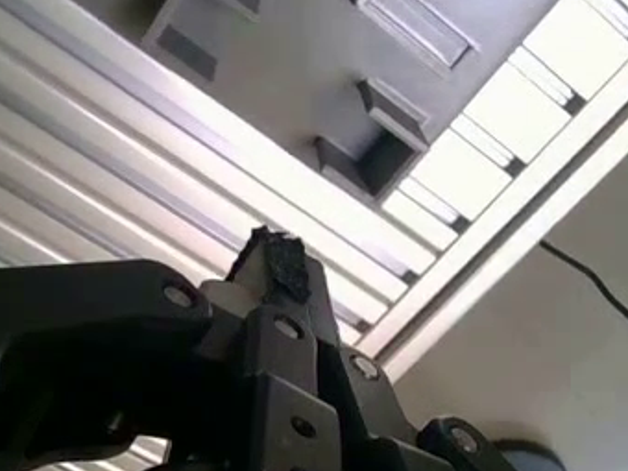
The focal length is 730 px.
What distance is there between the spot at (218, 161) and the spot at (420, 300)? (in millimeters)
137 mm.

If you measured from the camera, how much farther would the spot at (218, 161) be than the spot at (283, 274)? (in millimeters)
226 mm.

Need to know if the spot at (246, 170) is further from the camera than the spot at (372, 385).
Yes.

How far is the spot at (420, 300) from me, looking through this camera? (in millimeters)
413 mm.

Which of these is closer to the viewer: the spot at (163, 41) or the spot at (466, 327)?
The spot at (163, 41).

